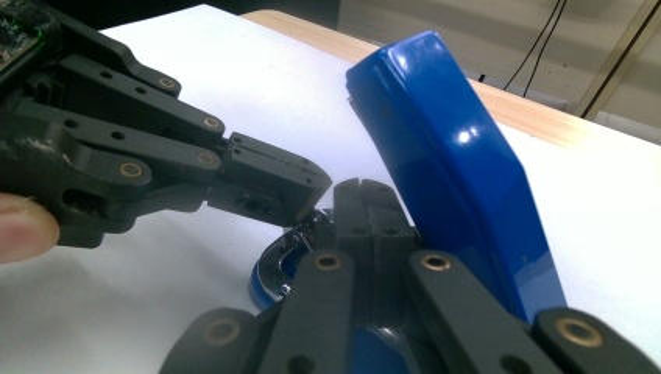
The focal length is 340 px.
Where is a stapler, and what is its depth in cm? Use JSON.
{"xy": [452, 156], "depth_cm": 6.8}
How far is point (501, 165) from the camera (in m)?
0.073
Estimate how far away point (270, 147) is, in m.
0.123
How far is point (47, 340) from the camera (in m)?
0.128
